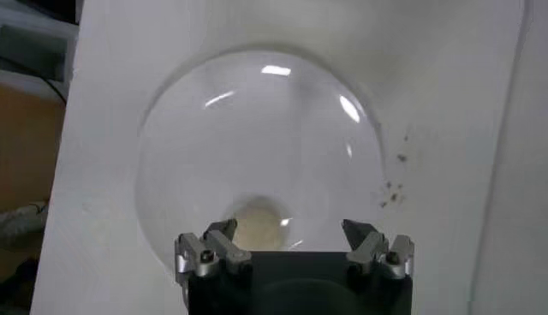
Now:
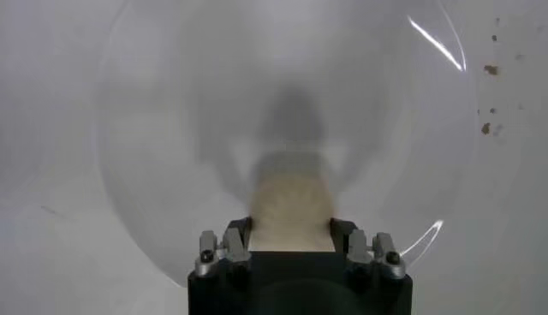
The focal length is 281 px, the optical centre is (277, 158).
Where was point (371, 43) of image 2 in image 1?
[322, 131]
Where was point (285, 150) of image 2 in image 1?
[255, 192]
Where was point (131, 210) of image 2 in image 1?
[147, 218]
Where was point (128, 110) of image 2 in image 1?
[156, 152]
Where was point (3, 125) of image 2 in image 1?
[70, 147]
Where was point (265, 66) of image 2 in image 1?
[251, 135]
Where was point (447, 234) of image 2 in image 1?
hidden
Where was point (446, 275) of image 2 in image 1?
hidden
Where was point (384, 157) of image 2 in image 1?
[321, 206]
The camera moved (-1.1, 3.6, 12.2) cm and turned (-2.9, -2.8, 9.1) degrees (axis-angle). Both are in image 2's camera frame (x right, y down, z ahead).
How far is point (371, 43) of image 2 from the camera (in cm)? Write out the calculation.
In image 1: (322, 131)
Lens distortion: small
Without the rotation = (322, 131) rotated by (2.9, 2.8, -9.1) degrees = (330, 108)
Parallax in y = 108 - 43 = 65 px
Pixels from centre = 108 - 158 = -50 px
Depth = (focal length * move down - pixels from centre * move ahead) / parallax = (281 * 3.6 - (-50) * 12.2) / 65 = (1011.6 - (-610)) / 65 = 1621.6 / 65 = 24.9 cm
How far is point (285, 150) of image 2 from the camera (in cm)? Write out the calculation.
In image 1: (255, 192)
Lens distortion: small
Without the rotation = (255, 192) rotated by (2.9, 2.8, -9.1) degrees = (273, 180)
Parallax in y = 180 - 150 = 30 px
Pixels from centre = 180 - 158 = 22 px
Depth = (focal length * move down - pixels from centre * move ahead) / parallax = (281 * 3.6 - 22 * 12.2) / 30 = (1011.6 - 268.4) / 30 = 743.2 / 30 = 24.8 cm
